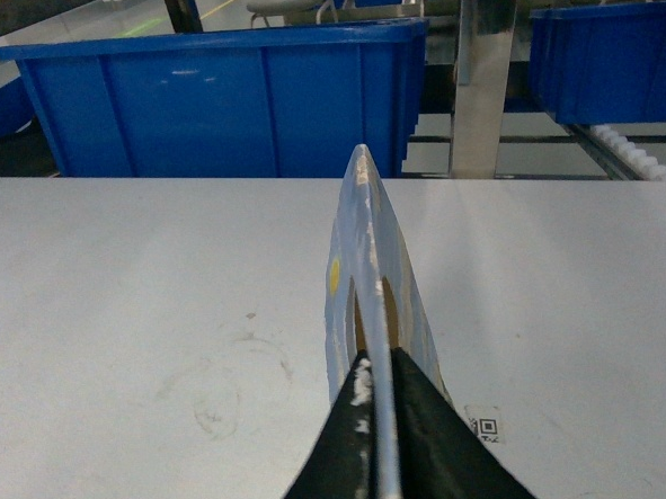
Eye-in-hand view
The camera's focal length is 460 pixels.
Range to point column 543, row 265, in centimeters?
roughly 31.9 cm
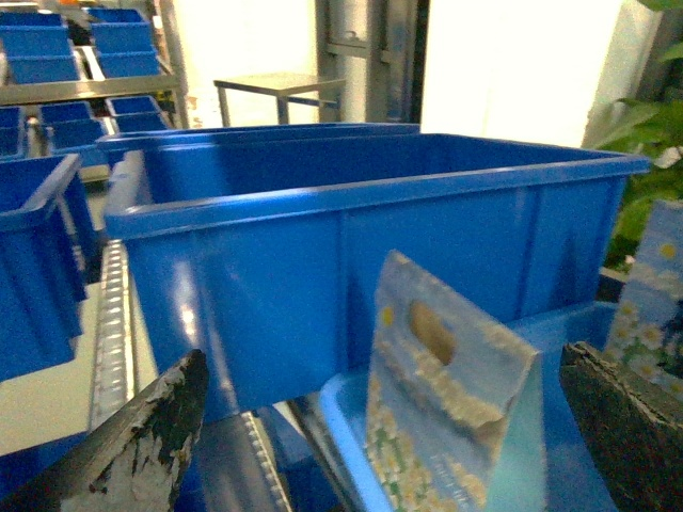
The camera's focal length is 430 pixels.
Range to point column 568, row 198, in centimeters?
roughly 39.8 cm
